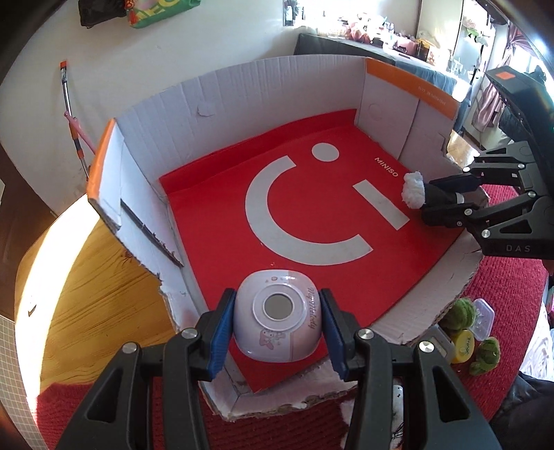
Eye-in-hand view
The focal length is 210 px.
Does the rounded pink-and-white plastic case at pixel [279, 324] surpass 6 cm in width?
Nope.
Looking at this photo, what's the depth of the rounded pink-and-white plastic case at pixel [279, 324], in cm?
9.1 cm.
